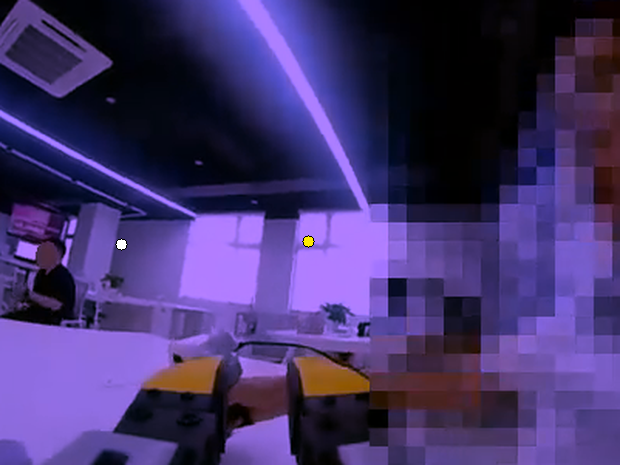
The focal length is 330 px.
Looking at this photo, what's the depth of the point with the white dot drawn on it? 5.79m
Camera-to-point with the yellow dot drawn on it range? 5.14m
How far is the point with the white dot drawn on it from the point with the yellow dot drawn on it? 3.81m
